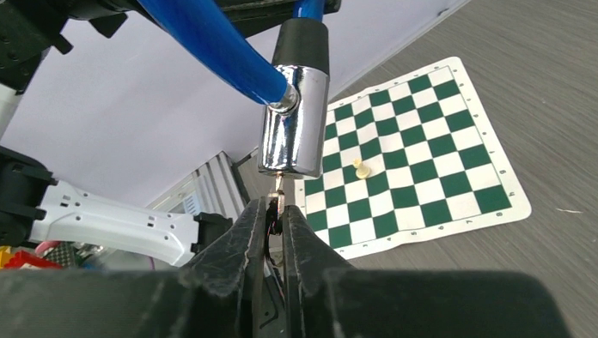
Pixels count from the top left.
Which one's further back, the surface at (354,183) or the surface at (2,56)? Use a full sentence.
As for the surface at (354,183) and the surface at (2,56), the farther away is the surface at (354,183).
From where this photo was taken, how far away is the surface at (24,141)? Use a full sentence.
From the viewpoint of this photo, the surface at (24,141) is 0.662m away.
Not the pixel distance, the real one: how far is the surface at (2,56) from the surface at (31,39)? Tell me briefly.
Straight-line distance, the surface at (2,56) to the surface at (31,39): 0.029m.
Which has the lower depth value, the surface at (31,39) or the surface at (372,230)? Use a full sentence.
Between the surface at (31,39) and the surface at (372,230), the one that comes first in depth is the surface at (31,39).
Give the depth of the surface at (431,164) relative to the camera. Use a full sentence.
The picture puts the surface at (431,164) at a depth of 0.584m.
